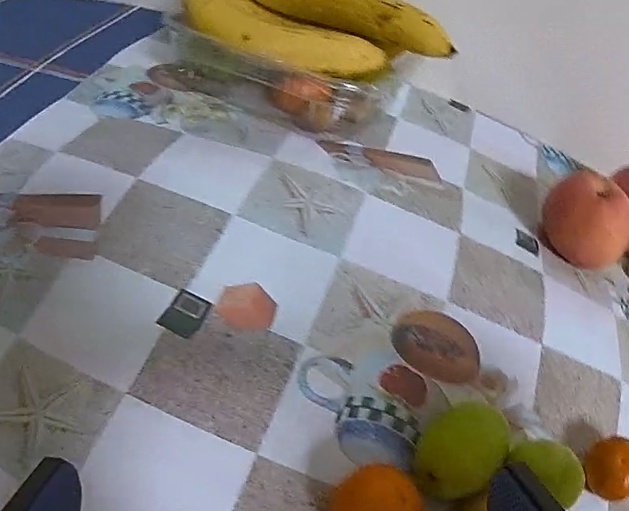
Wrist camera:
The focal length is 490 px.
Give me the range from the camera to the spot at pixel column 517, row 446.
About 19.9 centimetres

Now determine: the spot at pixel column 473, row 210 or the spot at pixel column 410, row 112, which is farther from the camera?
The spot at pixel column 410, row 112

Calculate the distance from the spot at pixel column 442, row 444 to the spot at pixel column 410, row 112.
About 31.1 centimetres

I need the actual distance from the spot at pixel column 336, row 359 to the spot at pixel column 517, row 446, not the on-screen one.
About 9.9 centimetres

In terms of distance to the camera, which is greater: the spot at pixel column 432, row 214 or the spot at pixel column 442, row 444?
The spot at pixel column 432, row 214

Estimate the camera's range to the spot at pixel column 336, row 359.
About 24.3 centimetres

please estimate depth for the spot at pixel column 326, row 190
About 31.7 centimetres

